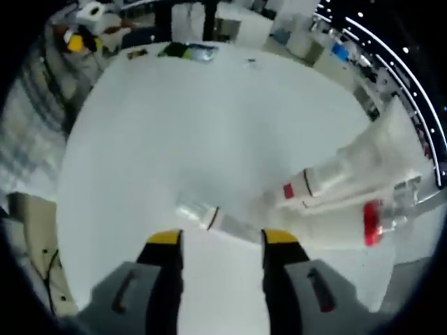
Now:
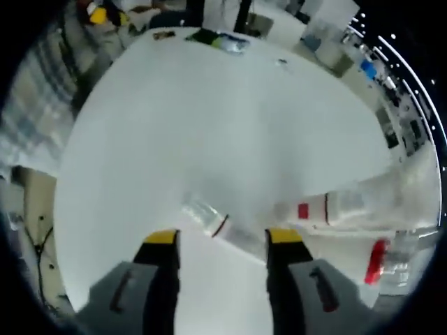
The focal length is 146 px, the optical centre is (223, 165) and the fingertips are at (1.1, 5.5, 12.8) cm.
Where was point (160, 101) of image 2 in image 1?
[141, 116]
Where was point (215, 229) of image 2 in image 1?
[209, 222]
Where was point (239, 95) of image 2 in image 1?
[214, 99]
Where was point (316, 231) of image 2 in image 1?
[307, 209]
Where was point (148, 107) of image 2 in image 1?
[132, 123]
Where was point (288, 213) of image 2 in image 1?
[276, 197]
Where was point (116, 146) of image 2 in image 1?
[108, 161]
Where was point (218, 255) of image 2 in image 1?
[215, 246]
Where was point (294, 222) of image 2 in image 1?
[283, 204]
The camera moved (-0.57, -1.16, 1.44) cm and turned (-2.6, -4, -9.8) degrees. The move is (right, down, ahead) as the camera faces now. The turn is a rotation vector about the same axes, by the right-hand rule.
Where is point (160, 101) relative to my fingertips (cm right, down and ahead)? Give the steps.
Same point in image 1: (141, 116)
Lens distortion: too large to triangulate
Depth by eye ~ 18.5 cm
Right of the camera ~ -9.2 cm
Down from the camera ~ -9.4 cm
Offset = (right, down, depth) - fingertips = (-9.2, -9.4, 18.5) - (1.1, 5.5, 12.8) = (-10.3, -14.9, 5.7) cm
Is that point where the fingertips would close? no
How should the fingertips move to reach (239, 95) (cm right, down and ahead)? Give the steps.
Same point in image 1: (214, 99)
Lens distortion: small
Without the rotation = (214, 99) rotated by (2.6, 4, 9.8) degrees = (236, 91)
Disparity in y = 91 - 95 = -4 px, too small to triangulate
Depth by eye ~ 21.4 cm
Right of the camera ~ 2.7 cm
Down from the camera ~ -11.2 cm
Offset = (right, down, depth) - fingertips = (2.7, -11.2, 21.4) - (1.1, 5.5, 12.8) = (1.6, -16.7, 8.6) cm
Is that point where the fingertips would close? no
